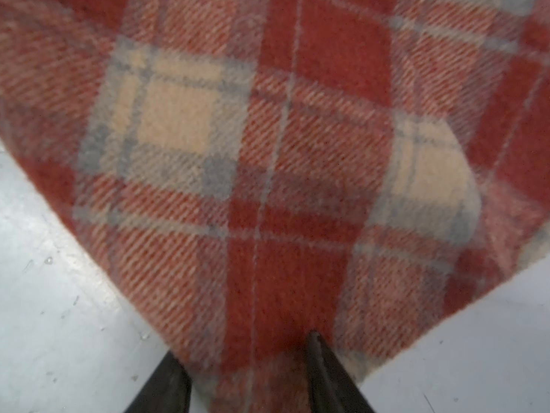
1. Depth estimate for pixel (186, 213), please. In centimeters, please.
about 7.8 cm
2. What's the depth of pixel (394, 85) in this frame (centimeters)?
about 10.0 cm
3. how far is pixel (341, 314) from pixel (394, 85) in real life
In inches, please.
about 3.4 in
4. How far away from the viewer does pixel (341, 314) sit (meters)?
about 0.103 m
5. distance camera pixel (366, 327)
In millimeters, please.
about 107 mm
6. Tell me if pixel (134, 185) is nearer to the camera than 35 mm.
no
